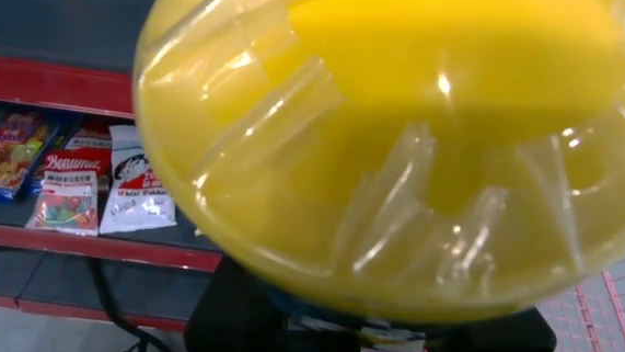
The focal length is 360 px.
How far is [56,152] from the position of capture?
0.720 m

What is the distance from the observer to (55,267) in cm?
102.0

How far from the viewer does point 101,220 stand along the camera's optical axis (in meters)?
0.675

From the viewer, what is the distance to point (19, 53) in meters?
0.323

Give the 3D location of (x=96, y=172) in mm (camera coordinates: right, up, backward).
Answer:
(-403, 6, -688)

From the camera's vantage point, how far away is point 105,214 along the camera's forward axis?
673 millimetres

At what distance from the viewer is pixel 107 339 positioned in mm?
1015

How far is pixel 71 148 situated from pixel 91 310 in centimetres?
49.8

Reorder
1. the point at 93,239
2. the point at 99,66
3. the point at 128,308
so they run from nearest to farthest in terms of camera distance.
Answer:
the point at 99,66, the point at 93,239, the point at 128,308

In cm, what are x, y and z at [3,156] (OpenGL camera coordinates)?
(-59.0, 3.8, -70.9)

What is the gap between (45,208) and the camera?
672 millimetres

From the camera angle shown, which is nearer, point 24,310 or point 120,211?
point 120,211

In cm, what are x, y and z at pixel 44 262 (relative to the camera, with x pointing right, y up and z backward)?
(-74.2, -24.0, -102.3)

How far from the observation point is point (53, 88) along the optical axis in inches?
12.87

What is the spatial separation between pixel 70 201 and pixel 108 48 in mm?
460

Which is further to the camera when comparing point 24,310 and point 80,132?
point 24,310

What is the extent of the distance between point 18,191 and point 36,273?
455 mm

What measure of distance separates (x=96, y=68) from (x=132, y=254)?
46.2 centimetres

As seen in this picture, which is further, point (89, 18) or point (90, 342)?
point (90, 342)

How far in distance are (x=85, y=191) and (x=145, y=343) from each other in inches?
20.50

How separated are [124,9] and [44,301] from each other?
94.1 centimetres

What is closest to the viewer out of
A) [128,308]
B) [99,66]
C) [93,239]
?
[99,66]

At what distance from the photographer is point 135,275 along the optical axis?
39.90 inches
